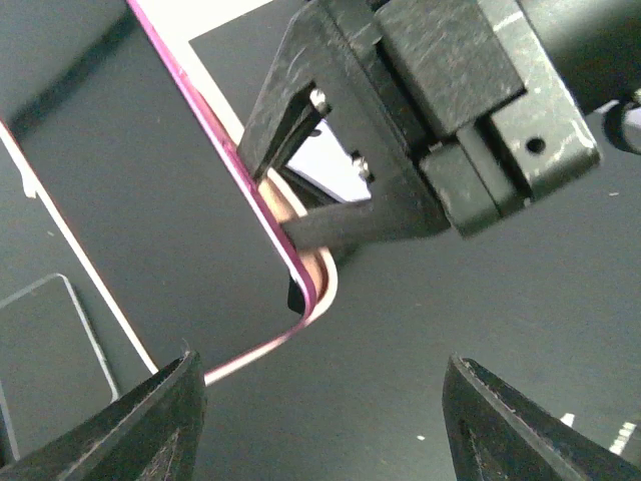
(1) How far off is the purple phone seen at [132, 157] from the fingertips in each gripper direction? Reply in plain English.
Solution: Move the gripper 6.2 cm to the left, 4.2 cm up and 5.3 cm forward.
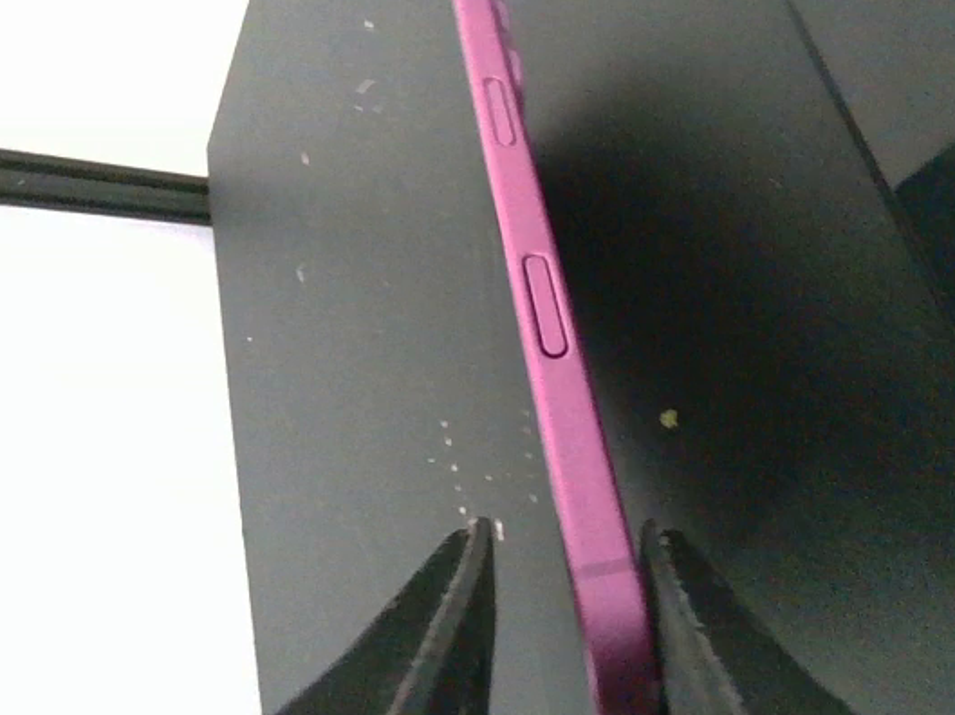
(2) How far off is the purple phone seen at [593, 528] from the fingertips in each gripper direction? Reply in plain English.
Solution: Move the gripper 0.3 cm to the right, 1.4 cm up and 0.8 cm back.
